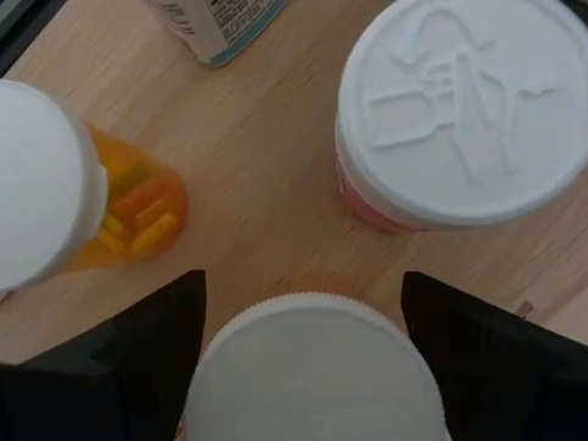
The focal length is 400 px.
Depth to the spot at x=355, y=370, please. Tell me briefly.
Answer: In this image, the depth of the spot at x=355, y=370 is roughly 69 mm.
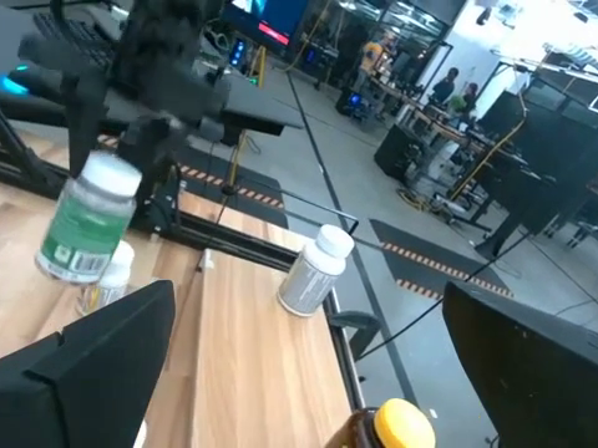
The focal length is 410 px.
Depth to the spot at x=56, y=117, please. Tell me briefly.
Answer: In this image, the depth of the spot at x=56, y=117 is roughly 738 mm.
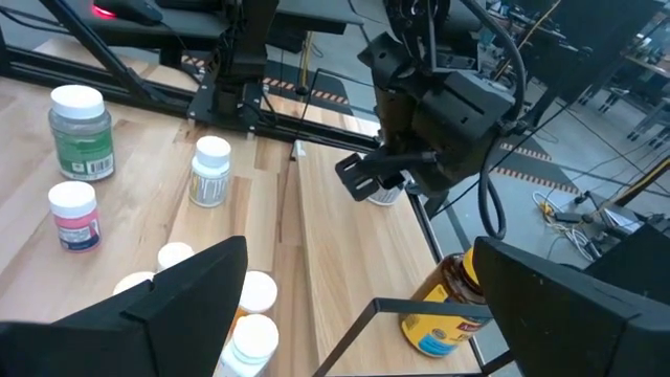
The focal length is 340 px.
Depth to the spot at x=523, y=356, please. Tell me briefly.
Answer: In this image, the depth of the spot at x=523, y=356 is roughly 84 mm.
